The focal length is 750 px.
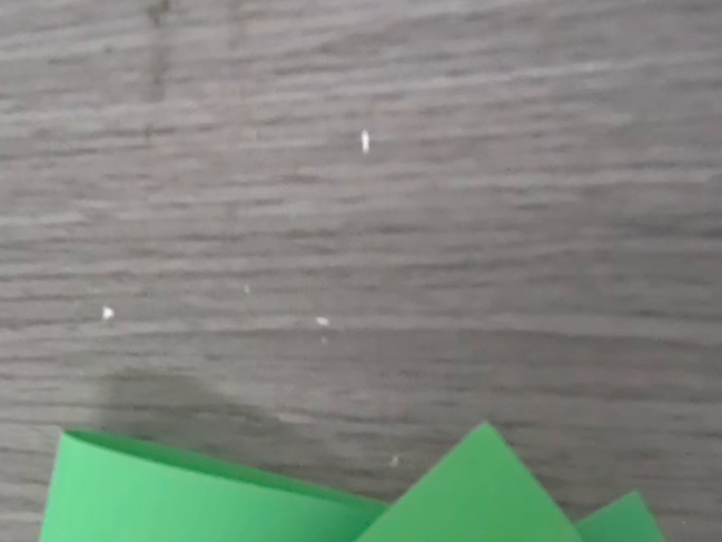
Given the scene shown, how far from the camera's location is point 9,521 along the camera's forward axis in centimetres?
10.7

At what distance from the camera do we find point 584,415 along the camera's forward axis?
3.74 inches

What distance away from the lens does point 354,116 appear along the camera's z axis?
0.357 ft

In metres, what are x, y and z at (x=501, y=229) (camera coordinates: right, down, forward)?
(0.018, -0.004, 0.102)

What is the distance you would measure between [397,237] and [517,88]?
0.023 metres

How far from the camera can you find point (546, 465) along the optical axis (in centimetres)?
9.5

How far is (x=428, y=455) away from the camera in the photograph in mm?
98

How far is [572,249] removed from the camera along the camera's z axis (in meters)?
0.100

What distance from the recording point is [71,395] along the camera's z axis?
10.9 cm

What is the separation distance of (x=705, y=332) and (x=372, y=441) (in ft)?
0.141

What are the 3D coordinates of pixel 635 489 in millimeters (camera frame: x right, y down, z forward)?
(34, 26, 92)

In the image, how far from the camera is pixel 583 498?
3.66 inches

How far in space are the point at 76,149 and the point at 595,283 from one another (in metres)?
0.078

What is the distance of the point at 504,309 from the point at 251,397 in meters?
0.036

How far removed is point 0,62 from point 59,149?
1.8 cm

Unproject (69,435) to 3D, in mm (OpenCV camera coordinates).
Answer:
(-43, 23, 103)

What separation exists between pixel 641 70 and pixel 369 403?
0.052 metres

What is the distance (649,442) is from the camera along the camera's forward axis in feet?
0.305
